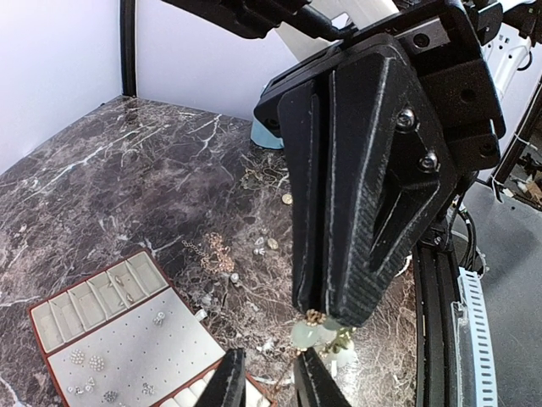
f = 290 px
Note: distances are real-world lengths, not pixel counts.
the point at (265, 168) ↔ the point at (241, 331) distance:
28.8 cm
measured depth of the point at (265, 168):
49.0 cm
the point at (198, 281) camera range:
31.0 cm
